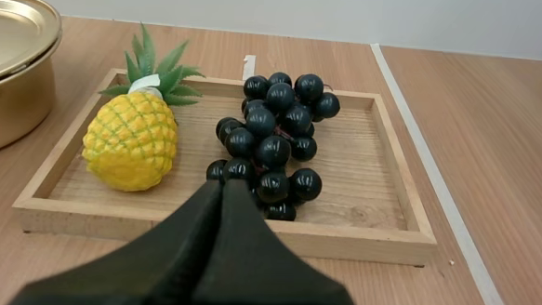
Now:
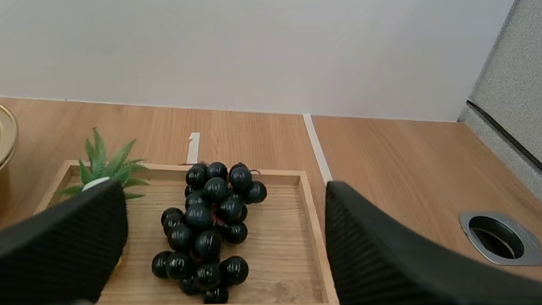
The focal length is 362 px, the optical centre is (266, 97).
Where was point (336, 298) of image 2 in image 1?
[428, 228]
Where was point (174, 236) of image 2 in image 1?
[233, 141]
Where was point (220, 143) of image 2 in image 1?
[279, 66]
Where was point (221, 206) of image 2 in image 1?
[287, 116]
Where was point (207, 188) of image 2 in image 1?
[271, 94]
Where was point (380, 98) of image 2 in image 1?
[464, 27]
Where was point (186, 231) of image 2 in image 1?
[247, 135]
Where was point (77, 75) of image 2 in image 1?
out of view
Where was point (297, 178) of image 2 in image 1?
[371, 100]
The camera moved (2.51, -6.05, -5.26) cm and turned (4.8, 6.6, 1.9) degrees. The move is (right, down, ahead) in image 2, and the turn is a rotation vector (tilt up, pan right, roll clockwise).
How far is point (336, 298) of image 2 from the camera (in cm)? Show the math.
In image 1: (428, 228)
Lens distortion: small
Corrected for the turn = (428, 228) rotated by (-4.8, -6.6, -1.9) degrees = (389, 252)
Shift in x = 389 - 336 = 53 px
Pixels from centre = 389 - 266 = 123 px
Depth = (focal length · move right - pixels from centre · move ahead) / shift = (362 · 2.51 - 123 · (-5.26)) / 53 = (908.62 - (-646.98)) / 53 = 1555.6 / 53 = 29.4 cm
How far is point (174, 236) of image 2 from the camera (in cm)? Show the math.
In image 1: (233, 141)
Lens distortion: small
Corrected for the turn = (233, 141) rotated by (-4.8, -6.6, -1.9) degrees = (192, 175)
Shift in y = 175 - 236 = -61 px
Pixels from centre = 175 - 97 = 78 px
Depth = (focal length · move down - pixels from centre · move ahead) / shift = (362 · (-6.05) - 78 · (-5.26)) / (-61) = (-2190.1 - (-410.28)) / (-61) = -1779.82 / (-61) = 29.2 cm
